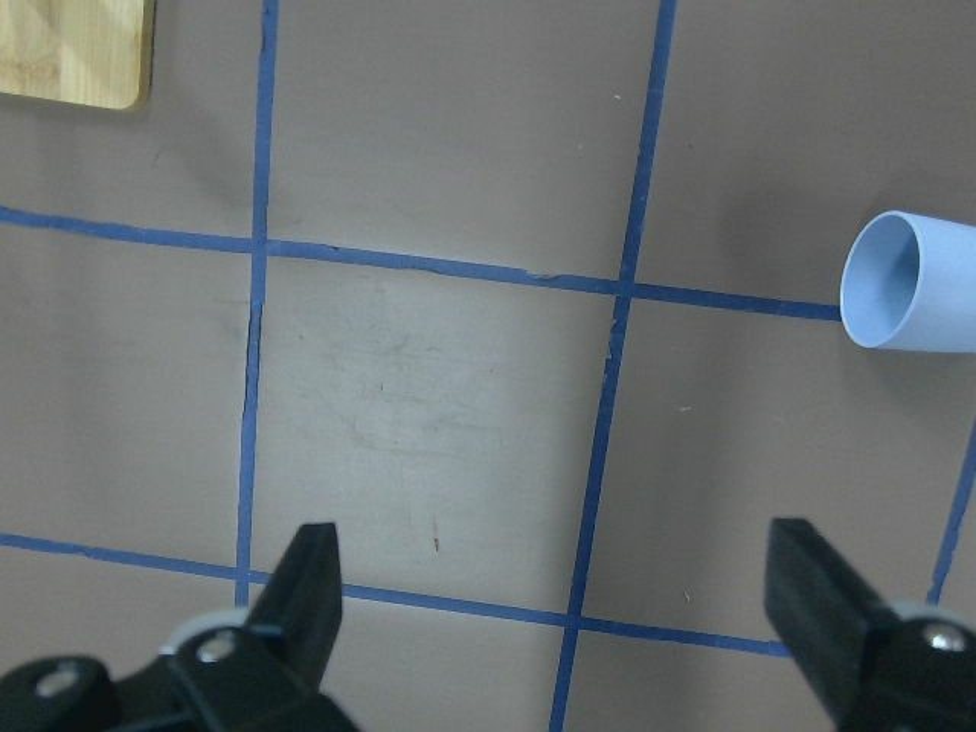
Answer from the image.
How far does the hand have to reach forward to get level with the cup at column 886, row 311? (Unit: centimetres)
About 27.8 cm
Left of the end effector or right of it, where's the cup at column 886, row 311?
Right
